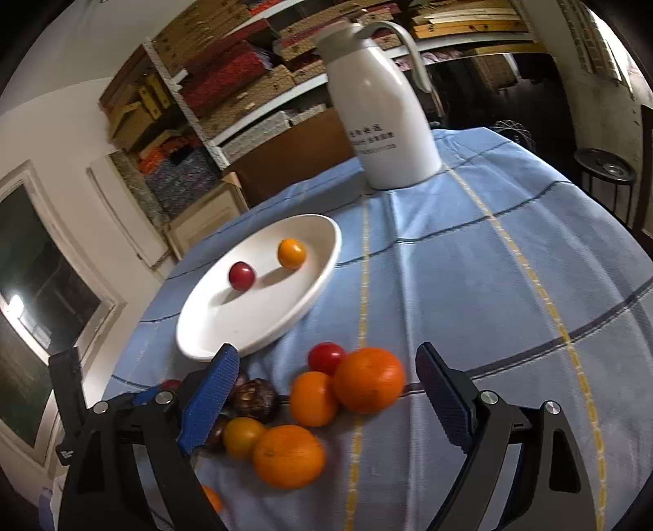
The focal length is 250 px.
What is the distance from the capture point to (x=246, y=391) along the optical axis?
0.633ft

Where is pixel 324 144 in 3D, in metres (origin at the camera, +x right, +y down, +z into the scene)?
(-0.020, -0.631, 1.071)

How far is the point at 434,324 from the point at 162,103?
169.9 centimetres

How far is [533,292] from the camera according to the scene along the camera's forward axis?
149 mm

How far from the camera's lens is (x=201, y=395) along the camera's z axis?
0.245 feet

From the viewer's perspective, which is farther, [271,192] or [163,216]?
[163,216]

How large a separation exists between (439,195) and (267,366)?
303 mm

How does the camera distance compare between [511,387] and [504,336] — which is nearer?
[511,387]

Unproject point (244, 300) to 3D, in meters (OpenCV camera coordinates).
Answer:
(-0.116, 0.029, 0.331)

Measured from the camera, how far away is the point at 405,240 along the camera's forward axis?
0.893 ft

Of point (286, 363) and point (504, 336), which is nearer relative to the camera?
point (504, 336)

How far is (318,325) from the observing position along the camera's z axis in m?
0.243

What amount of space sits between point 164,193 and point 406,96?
5.386 feet

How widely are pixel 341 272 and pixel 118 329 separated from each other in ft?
4.620

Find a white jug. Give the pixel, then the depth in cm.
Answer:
(383, 119), 30.8 cm

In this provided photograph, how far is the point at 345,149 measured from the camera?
3.526 feet

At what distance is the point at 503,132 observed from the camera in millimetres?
775

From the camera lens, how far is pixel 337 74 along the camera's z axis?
0.295 m

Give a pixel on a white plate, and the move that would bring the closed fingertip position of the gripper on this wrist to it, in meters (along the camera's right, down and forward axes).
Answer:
(261,319), offset (-0.078, 0.010, 0.151)
